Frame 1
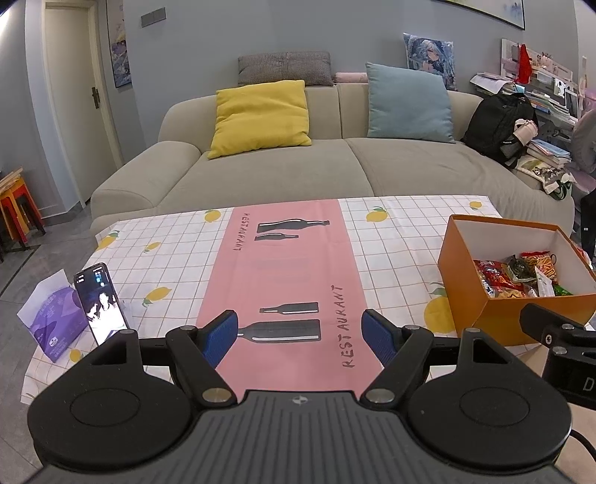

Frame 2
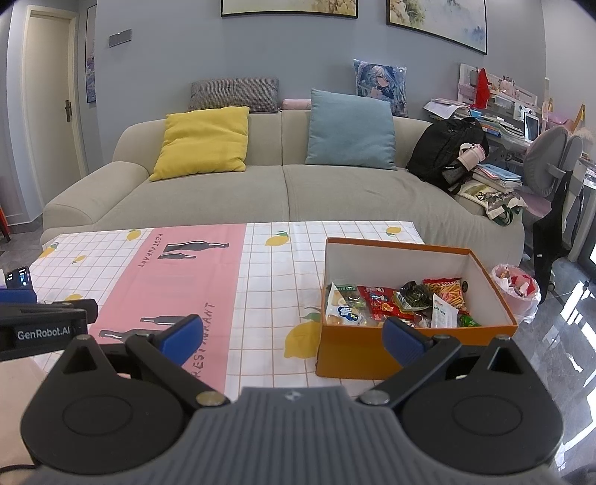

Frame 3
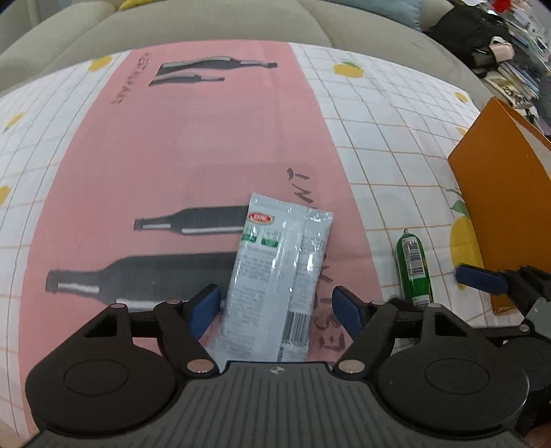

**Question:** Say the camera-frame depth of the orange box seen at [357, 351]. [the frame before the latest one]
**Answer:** 335 millimeters

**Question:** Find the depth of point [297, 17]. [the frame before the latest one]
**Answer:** 1159 millimeters

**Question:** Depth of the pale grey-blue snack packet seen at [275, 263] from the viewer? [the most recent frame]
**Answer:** 155 millimeters

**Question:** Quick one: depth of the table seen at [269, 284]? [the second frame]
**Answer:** 561 millimeters

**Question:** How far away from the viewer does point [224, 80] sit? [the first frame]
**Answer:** 1322 millimeters

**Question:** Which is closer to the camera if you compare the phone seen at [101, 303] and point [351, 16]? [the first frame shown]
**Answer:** The phone seen at [101, 303]

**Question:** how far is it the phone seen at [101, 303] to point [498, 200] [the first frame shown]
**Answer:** 1140 millimeters

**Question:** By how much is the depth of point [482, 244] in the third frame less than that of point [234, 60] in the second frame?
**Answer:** 1070 millimeters

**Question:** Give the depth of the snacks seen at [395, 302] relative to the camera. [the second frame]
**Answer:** 470 millimeters

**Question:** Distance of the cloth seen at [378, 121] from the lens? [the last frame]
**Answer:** 282 millimeters

